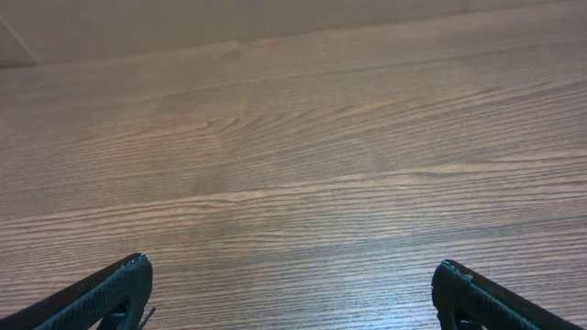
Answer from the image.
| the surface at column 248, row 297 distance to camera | 21.9 cm |
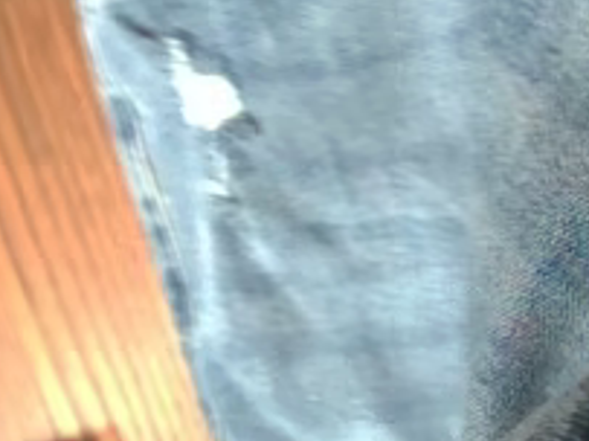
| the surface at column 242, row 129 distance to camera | 26.2 cm |
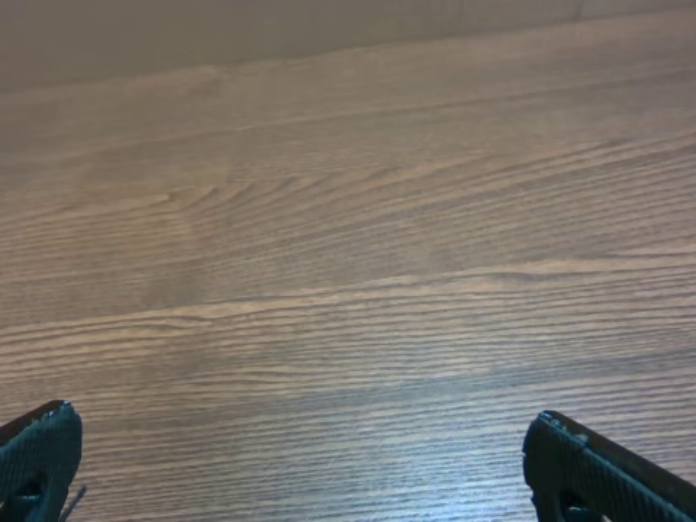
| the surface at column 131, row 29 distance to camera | 50.4 cm |
